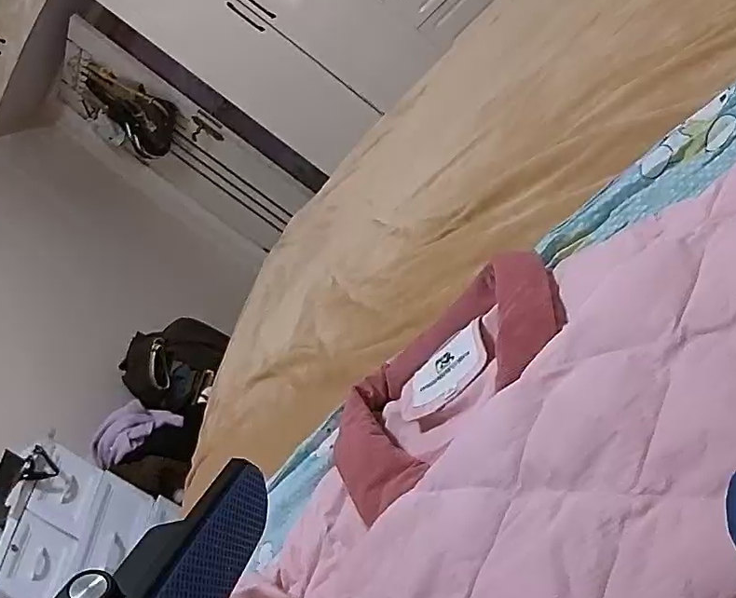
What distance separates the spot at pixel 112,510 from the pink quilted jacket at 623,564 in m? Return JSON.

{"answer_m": 1.71}

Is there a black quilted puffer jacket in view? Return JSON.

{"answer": false}

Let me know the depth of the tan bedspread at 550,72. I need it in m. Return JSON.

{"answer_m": 0.73}

